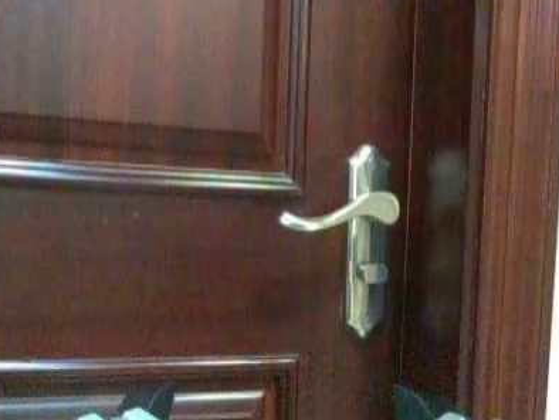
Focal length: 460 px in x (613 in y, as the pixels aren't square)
If I'm looking through this camera, how far away is the spot at (x=51, y=253)?
Options: 0.212 m | 0.415 m
0.415 m
Give the 3D distance separating the spot at (x=53, y=339) and the spot at (x=261, y=237).
Options: 0.210 m | 0.118 m | 0.372 m
0.210 m
i need the depth for the spot at (x=511, y=295)
Options: 0.400 m | 0.205 m
0.400 m
What's the camera depth reading for the spot at (x=53, y=339)?
Options: 1.728 m | 0.669 m | 0.416 m | 1.076 m
0.416 m
